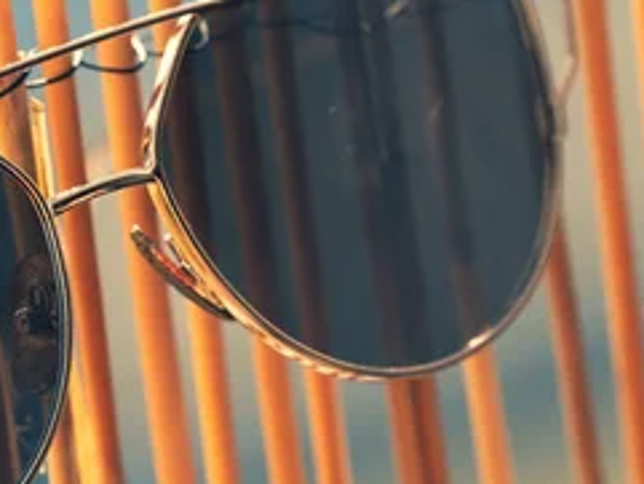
21 centimeters: is the nose bridge farther than that from the camera? True or false?
=> true
Depth to pixel <346, 44>, please. (Unit: centimetres)
=> I'd say 38.9 centimeters.
What's the depth of pixel <284, 94> in this frame? (Unit: centimetres)
=> Somewhere near 38.6 centimeters.
If I'm looking through this camera, how far away is pixel <215, 233>? (Unit: centimetres)
=> I'd estimate 38.4 centimeters.
Looking at this photo, what's the depth of pixel <193, 164>? (Unit: centimetres)
=> The depth is 38.1 centimeters.
